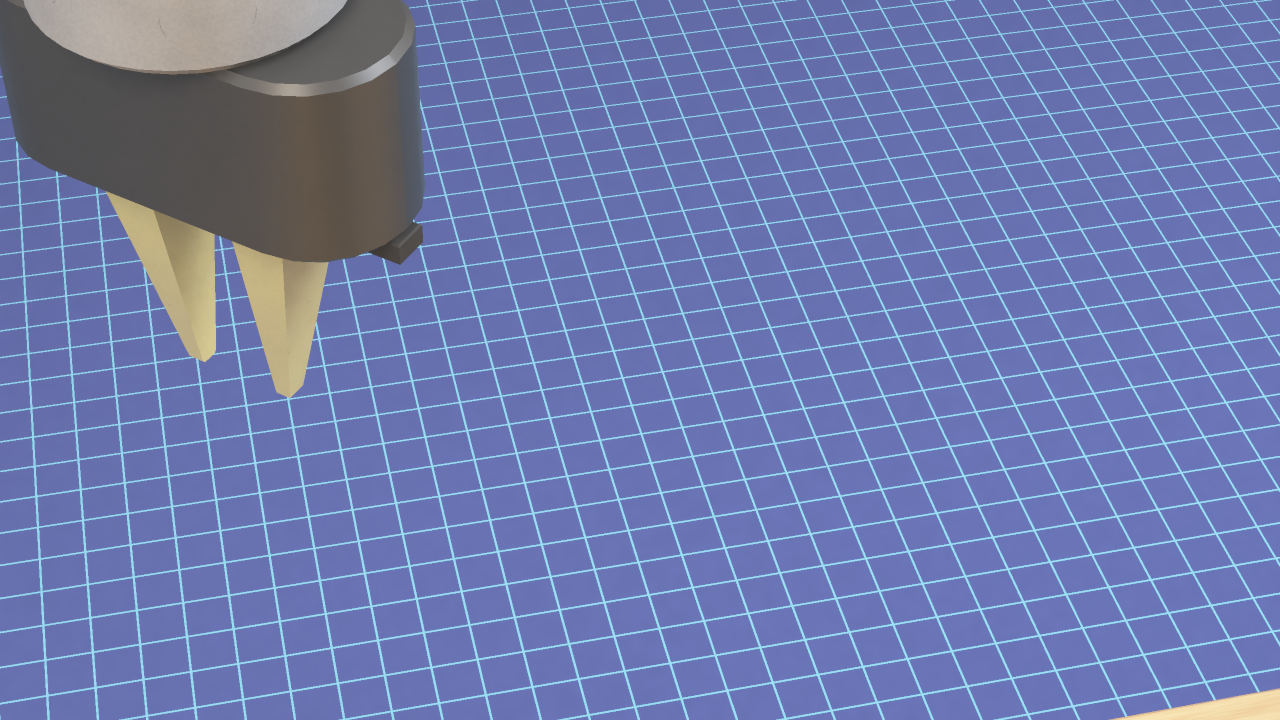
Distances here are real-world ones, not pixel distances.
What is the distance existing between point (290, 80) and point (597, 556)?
1196 mm

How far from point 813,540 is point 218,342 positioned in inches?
19.98

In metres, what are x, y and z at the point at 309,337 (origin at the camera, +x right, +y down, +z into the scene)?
(-0.083, -0.006, 0.575)

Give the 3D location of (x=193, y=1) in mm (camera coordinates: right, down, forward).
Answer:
(-92, -73, 472)

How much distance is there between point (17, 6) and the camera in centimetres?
50.9

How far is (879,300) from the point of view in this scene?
1.878 meters

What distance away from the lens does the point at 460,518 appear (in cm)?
169.2

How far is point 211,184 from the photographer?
0.512m

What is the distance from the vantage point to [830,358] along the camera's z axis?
182.5 cm

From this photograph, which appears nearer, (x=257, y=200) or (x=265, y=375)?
(x=257, y=200)

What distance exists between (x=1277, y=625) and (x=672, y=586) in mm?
427

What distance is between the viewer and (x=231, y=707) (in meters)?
1.559

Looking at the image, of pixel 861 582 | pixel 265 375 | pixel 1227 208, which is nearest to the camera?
pixel 861 582

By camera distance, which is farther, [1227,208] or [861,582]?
[1227,208]

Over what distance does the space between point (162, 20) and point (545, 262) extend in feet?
4.708

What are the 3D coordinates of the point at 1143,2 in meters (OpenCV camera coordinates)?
(0.482, -0.342, 2.206)

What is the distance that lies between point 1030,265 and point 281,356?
1.407 m

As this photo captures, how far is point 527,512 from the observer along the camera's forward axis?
169.7cm

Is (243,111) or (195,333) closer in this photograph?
(243,111)

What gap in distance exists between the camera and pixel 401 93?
0.502 m

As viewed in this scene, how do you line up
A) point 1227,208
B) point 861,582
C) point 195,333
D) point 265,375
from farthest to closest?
point 1227,208 > point 265,375 > point 861,582 > point 195,333

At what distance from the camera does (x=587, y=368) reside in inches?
71.40
